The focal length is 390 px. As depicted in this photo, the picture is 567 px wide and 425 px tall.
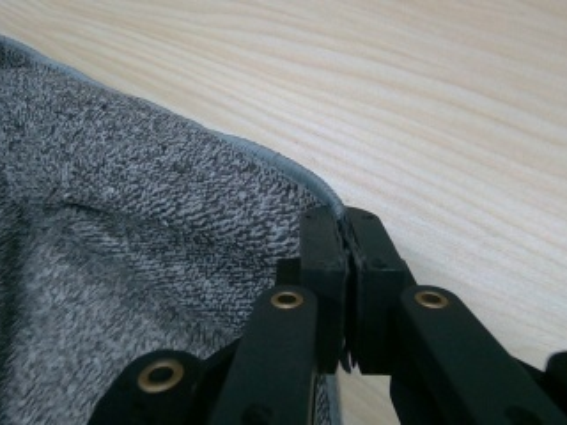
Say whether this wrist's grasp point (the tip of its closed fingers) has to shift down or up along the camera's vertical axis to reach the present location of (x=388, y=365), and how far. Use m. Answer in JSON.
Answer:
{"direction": "down", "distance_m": 0.024}

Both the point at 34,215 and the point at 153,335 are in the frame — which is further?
the point at 34,215

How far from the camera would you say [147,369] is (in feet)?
0.195

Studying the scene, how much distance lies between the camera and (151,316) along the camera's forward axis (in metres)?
0.156

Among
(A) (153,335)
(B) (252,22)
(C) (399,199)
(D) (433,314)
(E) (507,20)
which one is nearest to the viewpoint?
(D) (433,314)

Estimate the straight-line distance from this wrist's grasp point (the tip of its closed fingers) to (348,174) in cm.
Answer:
7.5

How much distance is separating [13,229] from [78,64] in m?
0.115

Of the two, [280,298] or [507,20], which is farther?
[507,20]

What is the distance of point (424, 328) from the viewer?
0.203 feet

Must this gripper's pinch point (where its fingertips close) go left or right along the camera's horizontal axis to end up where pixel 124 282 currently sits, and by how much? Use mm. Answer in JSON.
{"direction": "left", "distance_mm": 81}

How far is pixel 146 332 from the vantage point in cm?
15.1

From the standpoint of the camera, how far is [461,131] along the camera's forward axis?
18.1cm

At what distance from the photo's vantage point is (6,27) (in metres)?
0.272

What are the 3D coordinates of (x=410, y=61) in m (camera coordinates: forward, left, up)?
(0.205, -0.069, 0.082)

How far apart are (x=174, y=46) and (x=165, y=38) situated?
0.011m

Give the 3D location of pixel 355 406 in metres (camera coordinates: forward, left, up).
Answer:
(0.136, -0.026, -0.069)

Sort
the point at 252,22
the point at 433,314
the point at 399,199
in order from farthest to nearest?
the point at 252,22 → the point at 399,199 → the point at 433,314

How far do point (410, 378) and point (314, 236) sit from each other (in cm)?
3.7

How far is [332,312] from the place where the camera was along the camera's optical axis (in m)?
0.079

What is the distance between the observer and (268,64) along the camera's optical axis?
22.0cm

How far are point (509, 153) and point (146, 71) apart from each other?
0.667ft

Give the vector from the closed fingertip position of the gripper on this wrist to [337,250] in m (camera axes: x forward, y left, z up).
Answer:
(-0.027, 0.002, -0.002)

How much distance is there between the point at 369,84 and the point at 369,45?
29 millimetres

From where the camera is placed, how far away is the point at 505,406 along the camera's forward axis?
0.045 metres

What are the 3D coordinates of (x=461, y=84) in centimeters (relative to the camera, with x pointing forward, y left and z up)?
(19.4, -9.2, 6.6)

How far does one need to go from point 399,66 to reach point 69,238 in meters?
0.186

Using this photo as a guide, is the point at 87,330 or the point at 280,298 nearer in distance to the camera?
the point at 280,298
